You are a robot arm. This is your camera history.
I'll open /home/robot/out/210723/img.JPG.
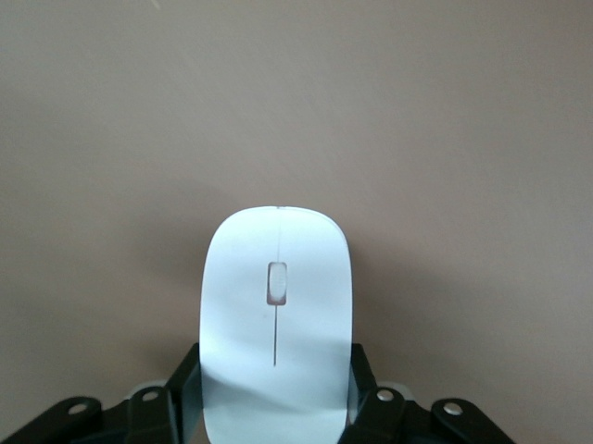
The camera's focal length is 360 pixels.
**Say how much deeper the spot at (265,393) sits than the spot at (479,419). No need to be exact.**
Around 4 centimeters deeper.

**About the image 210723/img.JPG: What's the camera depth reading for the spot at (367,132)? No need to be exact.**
Somewhere near 19 centimeters.

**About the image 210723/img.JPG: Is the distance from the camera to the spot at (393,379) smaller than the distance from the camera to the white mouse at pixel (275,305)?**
Nope.

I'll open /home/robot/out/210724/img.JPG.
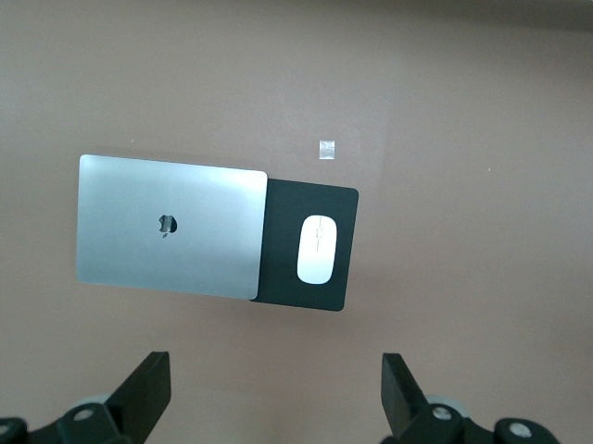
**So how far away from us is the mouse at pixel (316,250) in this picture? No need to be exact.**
59 centimeters from the camera.

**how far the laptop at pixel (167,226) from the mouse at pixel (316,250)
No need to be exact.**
My estimate is 25 centimeters.

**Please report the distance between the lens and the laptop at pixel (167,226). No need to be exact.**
Looks like 58 centimeters.

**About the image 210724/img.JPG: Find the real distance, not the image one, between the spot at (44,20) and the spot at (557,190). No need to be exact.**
Roughly 86 centimeters in a straight line.

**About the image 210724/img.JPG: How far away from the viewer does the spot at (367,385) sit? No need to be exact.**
62 centimeters or so.

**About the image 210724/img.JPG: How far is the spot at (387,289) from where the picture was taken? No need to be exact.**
Depth: 60 centimeters.

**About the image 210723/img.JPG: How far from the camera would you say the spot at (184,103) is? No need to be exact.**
Approximately 19 centimeters.

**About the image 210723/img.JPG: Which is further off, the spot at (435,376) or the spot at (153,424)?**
The spot at (435,376) is deeper.

